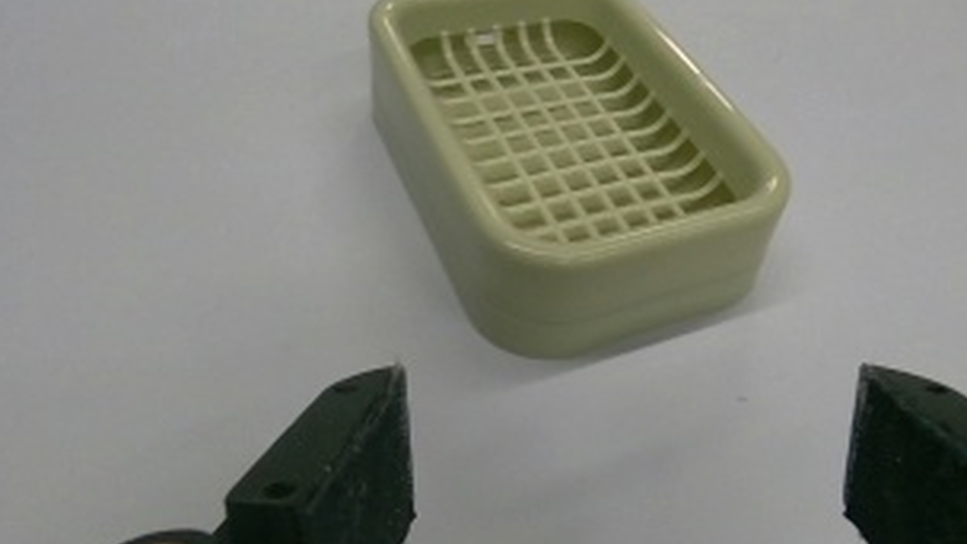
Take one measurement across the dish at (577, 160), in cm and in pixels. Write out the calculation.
Physical size ≈ 8.9 cm
Edge pixels: (421, 216), (705, 78)
Size in the image = √((705 − 421)² + (216 − 78)²) = 316 px
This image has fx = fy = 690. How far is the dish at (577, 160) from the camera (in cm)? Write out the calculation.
Distance = focal length × physical size ÷ size in the image = 690 × 8.9 ÷ 316 = 19.4 cm
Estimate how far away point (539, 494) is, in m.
0.15
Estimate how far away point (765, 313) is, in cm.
19.0
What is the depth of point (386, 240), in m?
0.19
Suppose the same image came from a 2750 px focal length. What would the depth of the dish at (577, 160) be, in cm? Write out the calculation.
Distance = focal length × physical size ÷ size in the image = 2750 × 8.9 ÷ 316 = 77.5 cm
